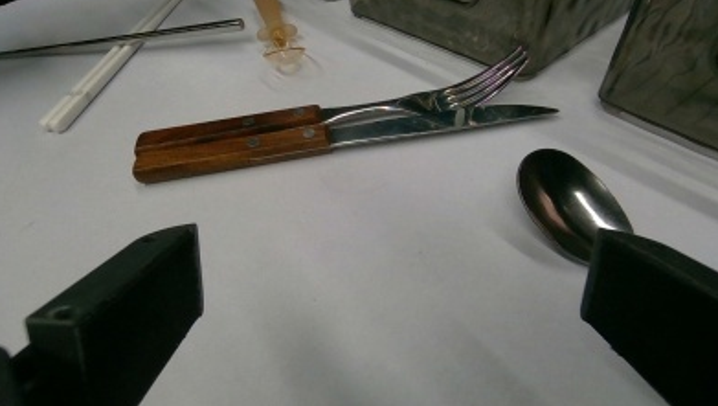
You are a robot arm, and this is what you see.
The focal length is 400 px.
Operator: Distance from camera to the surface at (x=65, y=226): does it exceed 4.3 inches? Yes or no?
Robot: Yes.
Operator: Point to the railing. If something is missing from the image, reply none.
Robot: none
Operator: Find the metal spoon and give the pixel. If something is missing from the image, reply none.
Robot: (x=573, y=203)
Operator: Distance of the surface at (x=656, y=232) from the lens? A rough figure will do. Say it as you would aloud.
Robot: Six inches.
